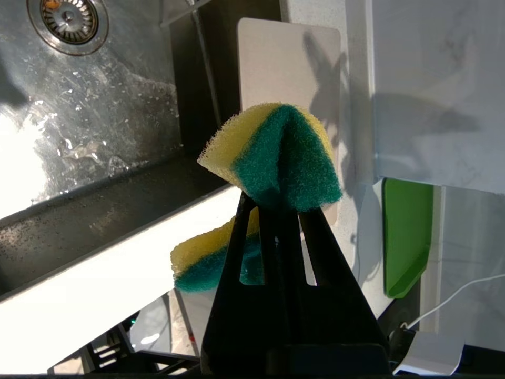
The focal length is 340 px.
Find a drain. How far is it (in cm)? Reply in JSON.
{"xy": [69, 21], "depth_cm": 52.4}
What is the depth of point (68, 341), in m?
0.39
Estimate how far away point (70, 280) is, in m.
0.38
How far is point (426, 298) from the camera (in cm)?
120.1
